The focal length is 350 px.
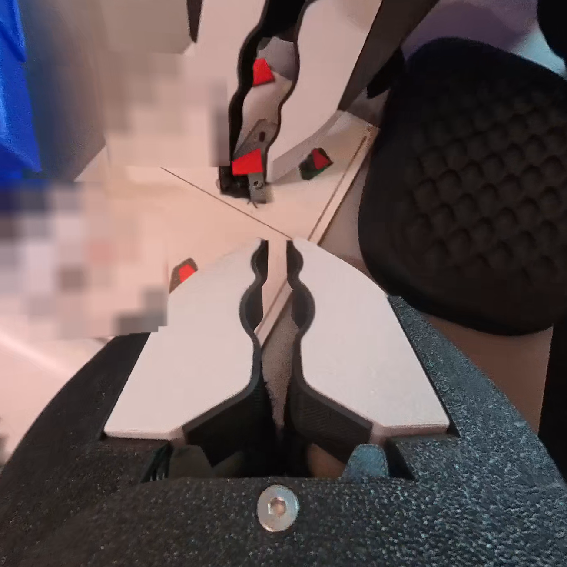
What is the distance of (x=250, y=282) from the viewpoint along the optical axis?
102 mm

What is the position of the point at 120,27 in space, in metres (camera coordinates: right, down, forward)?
(-0.100, -0.158, 0.204)

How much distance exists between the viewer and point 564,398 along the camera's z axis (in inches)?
7.44

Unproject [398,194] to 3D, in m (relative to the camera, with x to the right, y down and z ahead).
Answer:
(0.061, -0.048, 0.184)

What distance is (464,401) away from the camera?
70 millimetres

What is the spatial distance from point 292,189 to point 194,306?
120 millimetres

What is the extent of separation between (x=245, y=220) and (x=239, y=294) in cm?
9.6

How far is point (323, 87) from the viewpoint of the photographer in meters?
0.143

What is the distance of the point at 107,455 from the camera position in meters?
0.062

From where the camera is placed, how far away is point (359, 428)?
6.6 cm

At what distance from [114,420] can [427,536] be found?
5.5 centimetres

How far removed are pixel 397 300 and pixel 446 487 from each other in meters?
0.047

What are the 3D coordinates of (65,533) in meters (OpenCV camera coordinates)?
(-0.030, 0.034, 0.049)

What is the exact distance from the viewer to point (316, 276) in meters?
0.104

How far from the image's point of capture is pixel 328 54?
0.135 metres

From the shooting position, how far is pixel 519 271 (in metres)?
0.183
